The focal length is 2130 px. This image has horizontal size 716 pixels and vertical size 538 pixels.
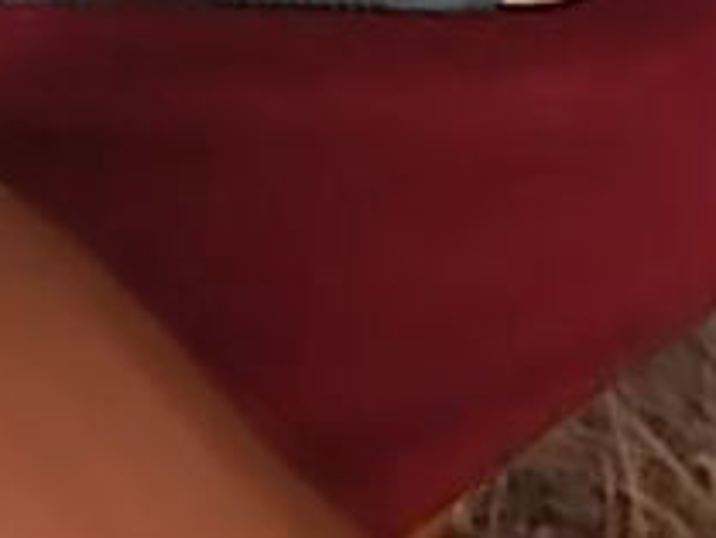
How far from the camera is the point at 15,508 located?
37.9cm

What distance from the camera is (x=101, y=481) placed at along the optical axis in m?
0.384

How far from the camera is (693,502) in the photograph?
822 mm

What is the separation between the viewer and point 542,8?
49.0 centimetres

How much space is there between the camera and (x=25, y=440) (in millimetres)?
384

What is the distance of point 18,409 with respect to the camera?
386 mm

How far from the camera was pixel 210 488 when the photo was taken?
391 millimetres
